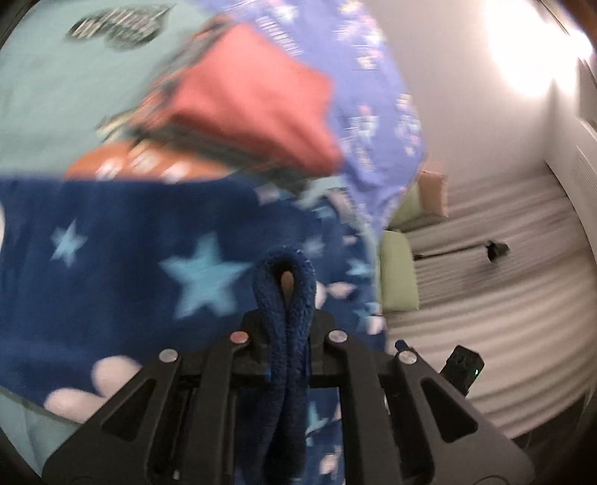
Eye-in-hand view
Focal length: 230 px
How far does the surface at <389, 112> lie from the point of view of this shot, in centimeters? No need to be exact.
roughly 91 centimeters
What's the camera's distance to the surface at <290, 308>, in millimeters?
roughly 88 millimeters
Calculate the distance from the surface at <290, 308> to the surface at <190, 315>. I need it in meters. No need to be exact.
roughly 0.07 meters
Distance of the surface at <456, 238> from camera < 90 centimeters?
no
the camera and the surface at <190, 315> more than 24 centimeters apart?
no
